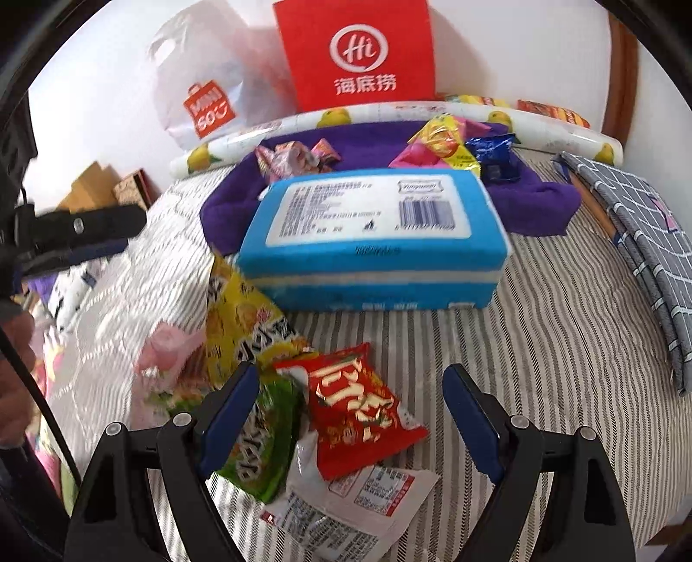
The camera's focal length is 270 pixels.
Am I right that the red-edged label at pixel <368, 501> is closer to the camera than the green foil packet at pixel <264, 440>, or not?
Yes.
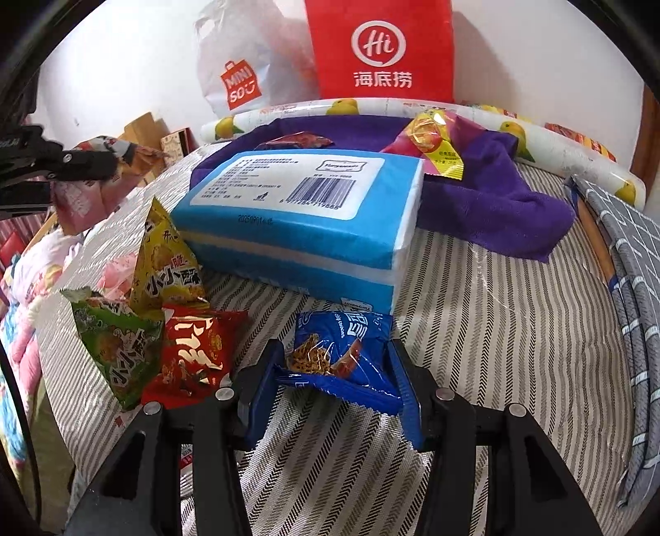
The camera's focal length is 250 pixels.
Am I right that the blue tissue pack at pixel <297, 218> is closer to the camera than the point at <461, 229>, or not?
Yes.
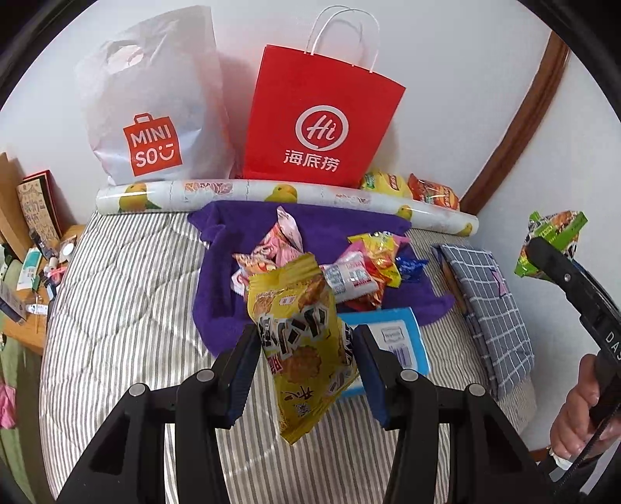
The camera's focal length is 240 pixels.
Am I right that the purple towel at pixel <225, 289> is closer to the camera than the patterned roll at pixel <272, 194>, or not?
Yes.
